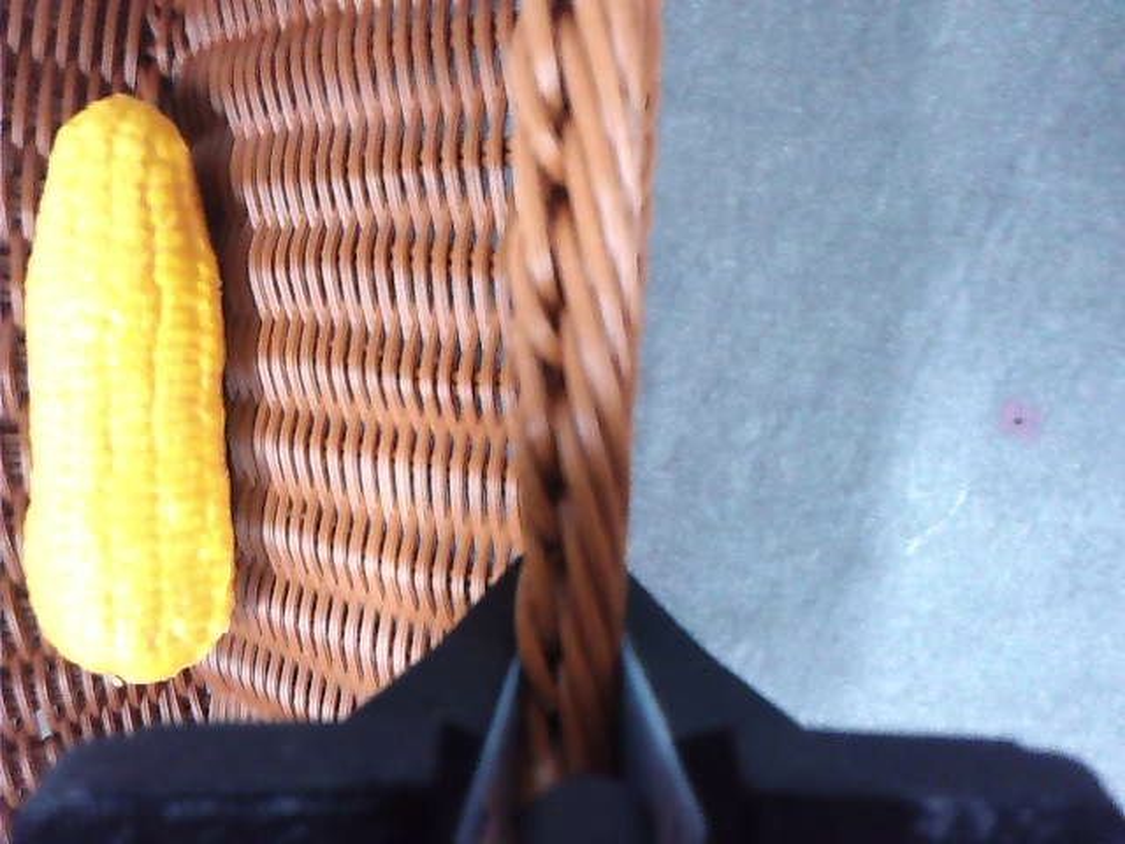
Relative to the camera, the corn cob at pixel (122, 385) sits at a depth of 19.1 cm.
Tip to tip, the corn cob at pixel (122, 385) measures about 14.5 cm.
